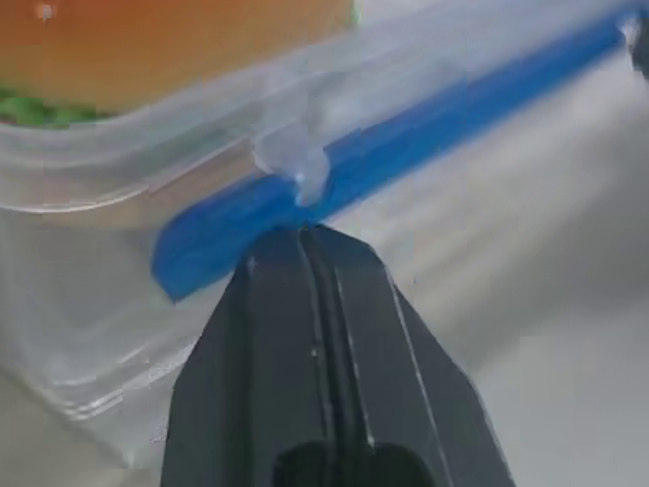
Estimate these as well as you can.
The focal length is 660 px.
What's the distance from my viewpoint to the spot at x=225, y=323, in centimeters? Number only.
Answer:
7.2
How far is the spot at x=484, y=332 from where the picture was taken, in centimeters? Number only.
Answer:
19.2
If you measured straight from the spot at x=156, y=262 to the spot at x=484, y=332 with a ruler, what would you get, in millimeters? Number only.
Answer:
123
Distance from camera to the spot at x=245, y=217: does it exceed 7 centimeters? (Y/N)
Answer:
Y
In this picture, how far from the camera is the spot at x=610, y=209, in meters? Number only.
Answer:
0.236
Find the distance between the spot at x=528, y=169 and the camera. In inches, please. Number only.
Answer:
9.5
